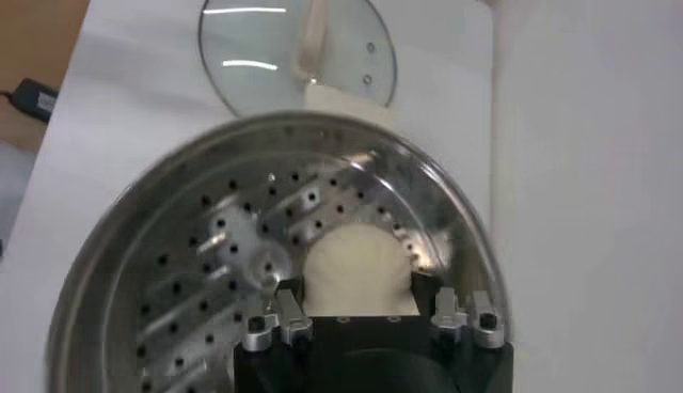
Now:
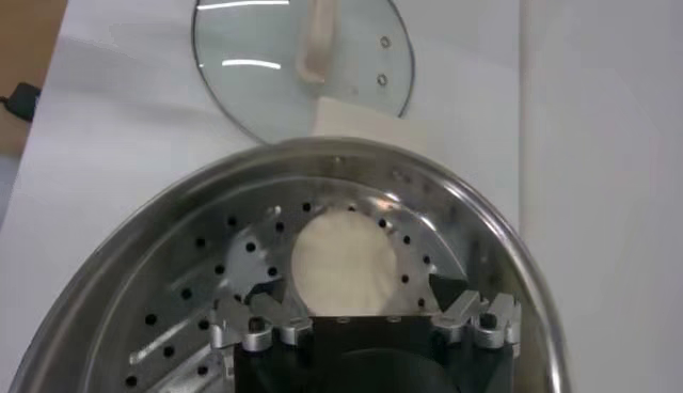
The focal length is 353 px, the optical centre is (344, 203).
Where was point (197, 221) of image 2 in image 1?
[204, 183]
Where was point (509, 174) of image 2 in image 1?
[481, 169]
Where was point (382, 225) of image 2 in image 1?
[360, 198]
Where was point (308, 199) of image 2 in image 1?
[297, 170]
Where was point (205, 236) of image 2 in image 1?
[209, 195]
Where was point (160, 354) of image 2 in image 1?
[170, 289]
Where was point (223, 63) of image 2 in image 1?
[225, 63]
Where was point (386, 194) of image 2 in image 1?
[367, 171]
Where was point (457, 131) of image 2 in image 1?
[434, 129]
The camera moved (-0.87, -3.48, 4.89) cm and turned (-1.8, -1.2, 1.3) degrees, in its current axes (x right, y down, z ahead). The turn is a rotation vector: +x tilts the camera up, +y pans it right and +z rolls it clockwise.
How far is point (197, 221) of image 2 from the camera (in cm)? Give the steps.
In image 1: (204, 183)
Lens distortion: small
With the camera's turn undone = (204, 183) rotated by (1.8, 1.2, -1.3) degrees = (212, 175)
Disparity in y = 175 − 221 = -46 px
Pixels from centre = 175 − 203 = -28 px
Depth = (focal length × move down − pixels from centre × move ahead) ÷ disparity = (353 × (-3.48) − (-28) × 4.89) ÷ (-46) = (-1228.44 − (-136.92)) ÷ (-46) = -1091.52 ÷ (-46) = 23.7 cm
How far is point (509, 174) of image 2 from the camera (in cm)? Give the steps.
In image 1: (481, 169)
Lens distortion: small
With the camera's turn undone = (481, 169) rotated by (1.8, 1.2, -1.3) degrees = (489, 154)
Disparity in x = 489 − 509 = -20 px
Pixels from centre = 489 − 344 = 145 px
Depth = (focal length × move right − pixels from centre × move ahead) ÷ disparity = (353 × (-0.87) − 145 × 4.89) ÷ (-20) = (-307.11 − 709.05) ÷ (-20) = -1016.16 ÷ (-20) = 50.8 cm
